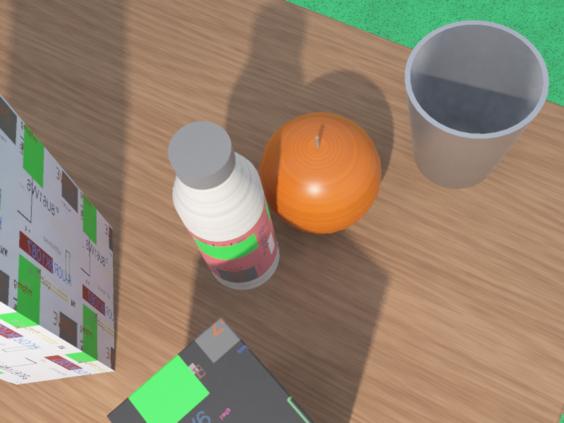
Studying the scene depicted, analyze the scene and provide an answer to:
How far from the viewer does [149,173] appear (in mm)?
487

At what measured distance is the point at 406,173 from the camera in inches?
18.45

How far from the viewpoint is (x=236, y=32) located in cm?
52.9

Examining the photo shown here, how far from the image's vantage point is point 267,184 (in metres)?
0.42

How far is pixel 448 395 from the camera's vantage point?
40.8cm

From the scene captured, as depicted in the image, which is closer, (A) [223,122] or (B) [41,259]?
(B) [41,259]

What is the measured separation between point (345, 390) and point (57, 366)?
0.558ft

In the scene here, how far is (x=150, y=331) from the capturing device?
0.44 metres

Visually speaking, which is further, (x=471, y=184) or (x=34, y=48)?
(x=34, y=48)

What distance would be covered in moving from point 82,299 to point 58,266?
0.04 m

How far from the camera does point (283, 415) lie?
0.952ft

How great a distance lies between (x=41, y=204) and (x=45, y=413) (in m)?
0.15

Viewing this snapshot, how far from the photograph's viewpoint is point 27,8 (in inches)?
21.96

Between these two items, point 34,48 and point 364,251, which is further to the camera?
point 34,48

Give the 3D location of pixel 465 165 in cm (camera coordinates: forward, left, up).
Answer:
(41.6, -11.0, 2.8)

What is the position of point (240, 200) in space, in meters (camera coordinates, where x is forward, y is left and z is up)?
(0.346, 0.021, 0.005)

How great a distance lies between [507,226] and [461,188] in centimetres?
3.9
